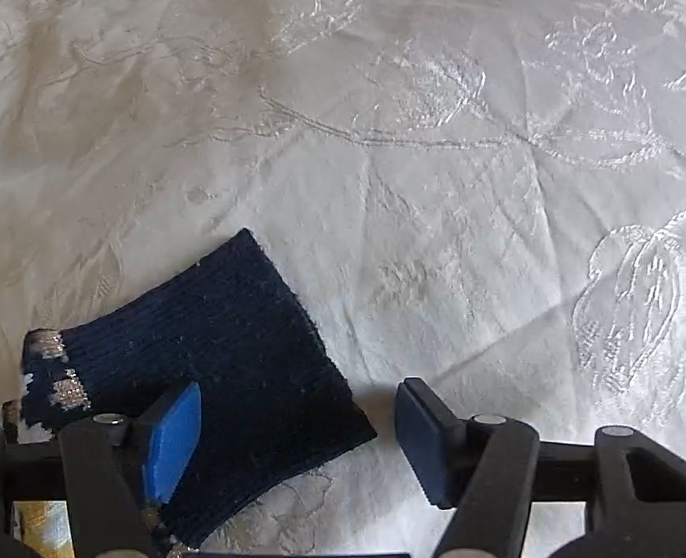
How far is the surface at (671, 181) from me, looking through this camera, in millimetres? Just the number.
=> 157
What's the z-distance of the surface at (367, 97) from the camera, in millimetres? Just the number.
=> 186
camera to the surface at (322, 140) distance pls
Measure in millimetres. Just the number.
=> 181
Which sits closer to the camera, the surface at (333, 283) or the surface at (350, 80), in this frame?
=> surface at (333, 283)
